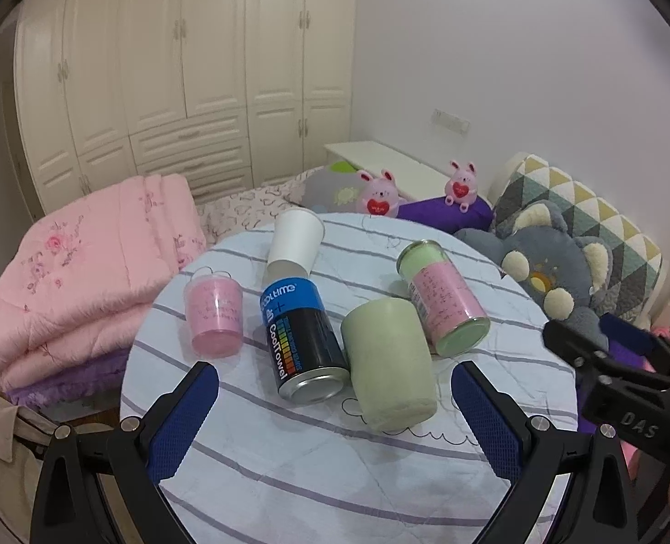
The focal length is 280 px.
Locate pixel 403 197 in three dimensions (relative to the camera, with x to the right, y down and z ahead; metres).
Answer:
(0.297, -0.324, 1.170)

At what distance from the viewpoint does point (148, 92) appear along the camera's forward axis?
45.47 inches

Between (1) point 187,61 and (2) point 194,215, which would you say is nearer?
(2) point 194,215

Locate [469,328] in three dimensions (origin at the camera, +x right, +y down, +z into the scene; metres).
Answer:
(0.136, 0.056, 0.257)

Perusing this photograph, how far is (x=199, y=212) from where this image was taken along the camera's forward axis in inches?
52.62

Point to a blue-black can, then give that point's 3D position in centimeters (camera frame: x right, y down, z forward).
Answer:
(300, 343), at (-2.8, 5.9, 22.7)

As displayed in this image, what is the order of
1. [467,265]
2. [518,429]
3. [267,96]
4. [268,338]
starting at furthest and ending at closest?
[267,96], [467,265], [268,338], [518,429]

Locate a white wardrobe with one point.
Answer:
(179, 82)

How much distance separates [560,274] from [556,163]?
53.2 centimetres

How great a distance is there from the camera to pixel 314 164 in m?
2.062

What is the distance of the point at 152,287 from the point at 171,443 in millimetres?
708

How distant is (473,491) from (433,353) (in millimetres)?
158

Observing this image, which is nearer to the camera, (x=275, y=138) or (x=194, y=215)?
(x=194, y=215)

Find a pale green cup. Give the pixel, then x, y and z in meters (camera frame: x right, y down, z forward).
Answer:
[387, 364], at (0.042, 0.073, 0.212)

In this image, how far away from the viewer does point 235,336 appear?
0.258 m

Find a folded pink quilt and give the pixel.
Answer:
(74, 278)

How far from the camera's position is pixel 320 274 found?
37.6cm

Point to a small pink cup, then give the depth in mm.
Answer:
[214, 318], 252 mm

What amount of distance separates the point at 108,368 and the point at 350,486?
82.0 centimetres

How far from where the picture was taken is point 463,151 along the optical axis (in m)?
1.212

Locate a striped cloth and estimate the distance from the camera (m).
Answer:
(339, 485), 0.183 m

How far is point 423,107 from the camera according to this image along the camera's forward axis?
132.9 centimetres

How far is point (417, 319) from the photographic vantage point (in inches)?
9.94
